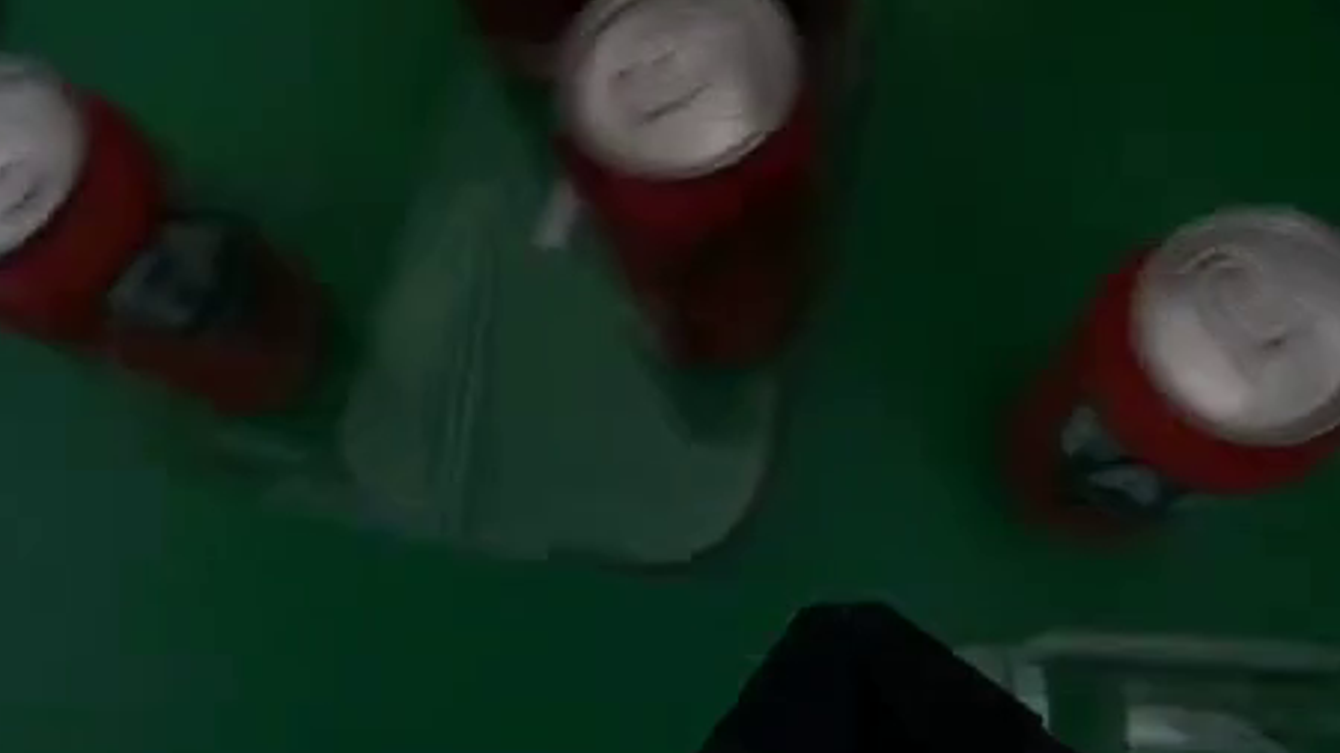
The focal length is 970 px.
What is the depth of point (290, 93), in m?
0.371
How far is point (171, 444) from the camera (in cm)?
34.4
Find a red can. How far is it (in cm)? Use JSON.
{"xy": [7, 174], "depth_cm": 23.0}
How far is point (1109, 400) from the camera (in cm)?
22.6
